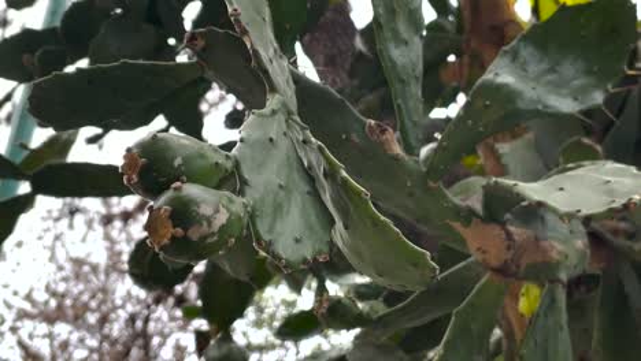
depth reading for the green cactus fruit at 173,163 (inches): 32
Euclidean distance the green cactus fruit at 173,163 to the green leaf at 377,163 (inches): 11
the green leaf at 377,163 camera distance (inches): 41
